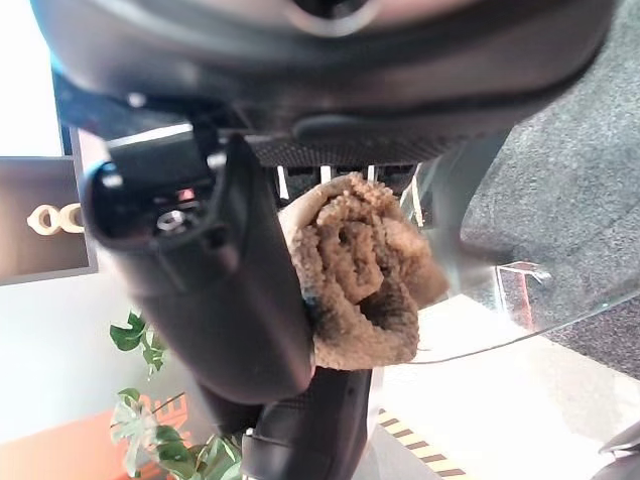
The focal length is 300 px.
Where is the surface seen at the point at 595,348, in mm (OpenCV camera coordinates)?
(504, 199, 548)

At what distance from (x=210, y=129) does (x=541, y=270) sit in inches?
28.62

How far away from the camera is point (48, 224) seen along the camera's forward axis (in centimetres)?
126.2

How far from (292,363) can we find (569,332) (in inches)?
27.78

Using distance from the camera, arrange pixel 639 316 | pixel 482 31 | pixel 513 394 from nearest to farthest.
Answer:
1. pixel 482 31
2. pixel 639 316
3. pixel 513 394

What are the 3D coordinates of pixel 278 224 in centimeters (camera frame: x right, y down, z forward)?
(-1.1, -0.4, 8.2)

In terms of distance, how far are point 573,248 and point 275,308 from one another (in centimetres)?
68.2

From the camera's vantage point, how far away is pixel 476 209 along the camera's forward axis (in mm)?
719

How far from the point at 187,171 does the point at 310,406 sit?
0.159m

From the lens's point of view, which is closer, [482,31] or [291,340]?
[482,31]

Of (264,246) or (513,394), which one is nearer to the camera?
(264,246)

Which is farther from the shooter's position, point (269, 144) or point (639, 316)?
point (639, 316)

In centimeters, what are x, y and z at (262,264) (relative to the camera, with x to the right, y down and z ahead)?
(-1.4, 0.6, 7.5)

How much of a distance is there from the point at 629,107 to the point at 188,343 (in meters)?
0.703

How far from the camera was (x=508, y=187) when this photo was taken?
0.651 meters

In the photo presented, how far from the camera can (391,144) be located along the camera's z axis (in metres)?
0.070

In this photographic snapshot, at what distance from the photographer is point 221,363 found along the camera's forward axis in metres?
0.080

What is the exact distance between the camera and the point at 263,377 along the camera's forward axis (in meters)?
0.088

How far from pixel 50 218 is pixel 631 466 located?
5.684 feet

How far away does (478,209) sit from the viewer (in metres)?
0.714

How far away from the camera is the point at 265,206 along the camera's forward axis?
0.074m

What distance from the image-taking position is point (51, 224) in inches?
49.71

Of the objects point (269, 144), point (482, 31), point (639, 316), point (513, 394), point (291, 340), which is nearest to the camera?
point (482, 31)
